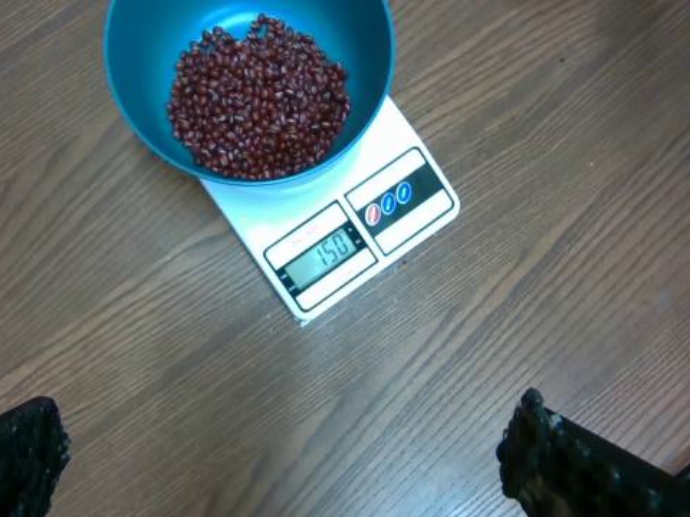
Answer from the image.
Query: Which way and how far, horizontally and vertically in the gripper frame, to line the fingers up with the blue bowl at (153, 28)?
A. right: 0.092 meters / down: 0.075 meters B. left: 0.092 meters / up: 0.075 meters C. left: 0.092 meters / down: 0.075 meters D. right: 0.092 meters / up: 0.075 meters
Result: B
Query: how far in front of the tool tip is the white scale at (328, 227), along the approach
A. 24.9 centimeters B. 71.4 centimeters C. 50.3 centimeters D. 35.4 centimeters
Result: A
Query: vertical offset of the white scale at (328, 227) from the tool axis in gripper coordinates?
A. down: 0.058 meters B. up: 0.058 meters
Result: A
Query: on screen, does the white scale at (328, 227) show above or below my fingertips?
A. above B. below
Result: A
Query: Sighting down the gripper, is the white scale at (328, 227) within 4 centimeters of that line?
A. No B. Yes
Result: A
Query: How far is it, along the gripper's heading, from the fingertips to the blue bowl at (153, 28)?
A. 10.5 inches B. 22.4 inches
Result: A
